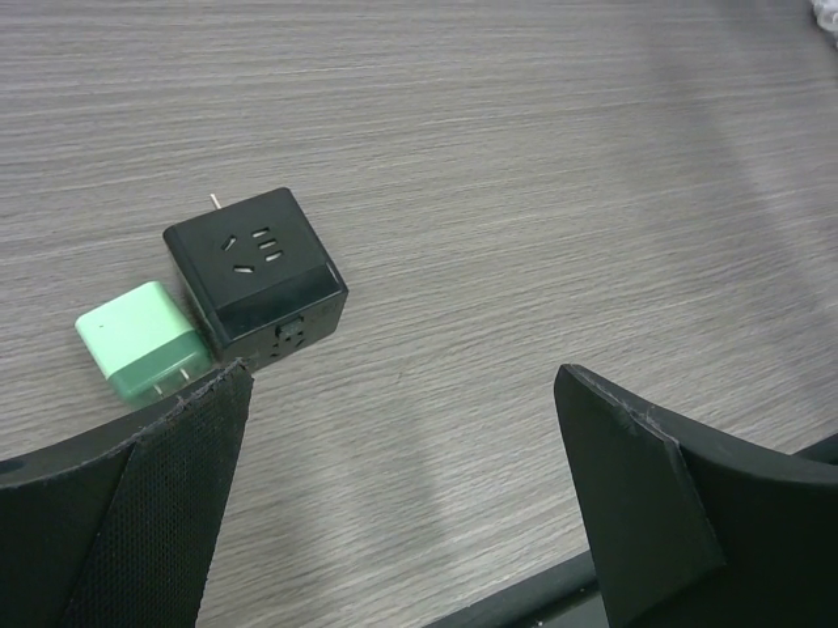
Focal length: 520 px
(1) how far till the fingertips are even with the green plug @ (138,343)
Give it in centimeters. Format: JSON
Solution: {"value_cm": 5.3}
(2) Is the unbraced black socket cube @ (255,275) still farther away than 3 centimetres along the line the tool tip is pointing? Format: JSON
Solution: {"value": true}
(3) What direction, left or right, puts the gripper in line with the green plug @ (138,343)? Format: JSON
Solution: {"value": "left"}
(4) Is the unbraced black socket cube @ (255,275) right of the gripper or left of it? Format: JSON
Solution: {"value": "left"}
